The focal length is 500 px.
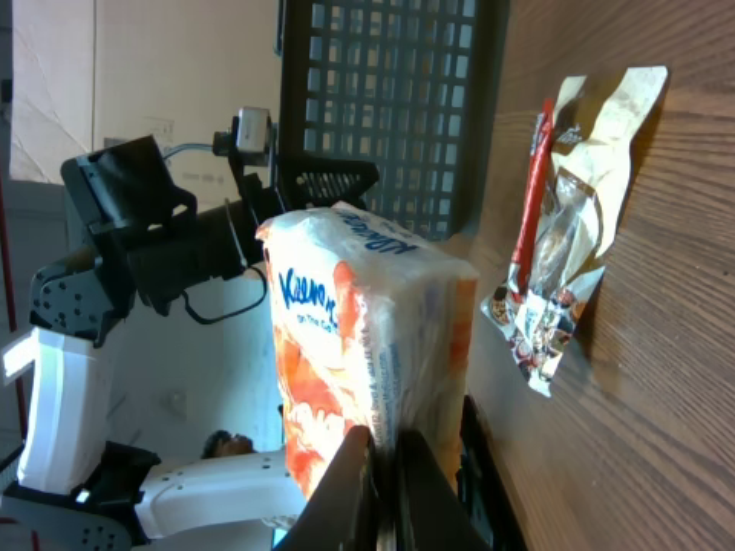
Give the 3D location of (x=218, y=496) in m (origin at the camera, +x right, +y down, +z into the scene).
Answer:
(-0.151, 0.225, 0.511)

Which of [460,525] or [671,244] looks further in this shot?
[671,244]

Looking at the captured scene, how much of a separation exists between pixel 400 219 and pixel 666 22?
425mm

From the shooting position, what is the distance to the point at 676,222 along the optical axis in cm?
25.2

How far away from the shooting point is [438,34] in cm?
61.2

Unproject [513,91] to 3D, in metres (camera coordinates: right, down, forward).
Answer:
(0.174, -0.219, 0.577)

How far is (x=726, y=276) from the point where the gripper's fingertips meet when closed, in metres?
0.197

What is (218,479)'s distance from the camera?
513 millimetres

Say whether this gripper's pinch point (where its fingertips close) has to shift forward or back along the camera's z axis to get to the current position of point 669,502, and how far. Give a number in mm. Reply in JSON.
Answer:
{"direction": "forward", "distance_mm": 138}

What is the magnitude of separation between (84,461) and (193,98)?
2.713 ft

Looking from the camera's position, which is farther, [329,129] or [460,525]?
[329,129]

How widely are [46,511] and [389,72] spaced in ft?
1.983

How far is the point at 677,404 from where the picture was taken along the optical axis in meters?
0.235

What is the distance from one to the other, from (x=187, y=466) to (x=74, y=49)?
3.247 feet

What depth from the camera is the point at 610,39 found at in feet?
1.135

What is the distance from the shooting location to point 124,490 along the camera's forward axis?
505 mm

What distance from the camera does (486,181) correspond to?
0.671 meters

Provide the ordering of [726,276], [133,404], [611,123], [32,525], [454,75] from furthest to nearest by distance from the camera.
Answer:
1. [133,404]
2. [454,75]
3. [32,525]
4. [611,123]
5. [726,276]

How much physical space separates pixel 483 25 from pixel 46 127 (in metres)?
0.992

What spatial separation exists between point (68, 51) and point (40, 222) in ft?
10.370

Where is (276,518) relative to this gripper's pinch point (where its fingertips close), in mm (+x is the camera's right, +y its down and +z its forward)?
(-99, 221, 432)

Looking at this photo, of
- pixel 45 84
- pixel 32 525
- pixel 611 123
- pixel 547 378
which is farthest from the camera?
pixel 45 84

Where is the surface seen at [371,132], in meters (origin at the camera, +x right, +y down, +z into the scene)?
(0.006, -0.185, 0.641)

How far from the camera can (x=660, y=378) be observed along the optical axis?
0.251 m

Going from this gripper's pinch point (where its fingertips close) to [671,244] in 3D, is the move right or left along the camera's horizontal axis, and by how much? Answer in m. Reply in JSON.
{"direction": "right", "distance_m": 0.156}

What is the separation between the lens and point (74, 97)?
1105 millimetres

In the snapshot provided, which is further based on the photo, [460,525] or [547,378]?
[547,378]
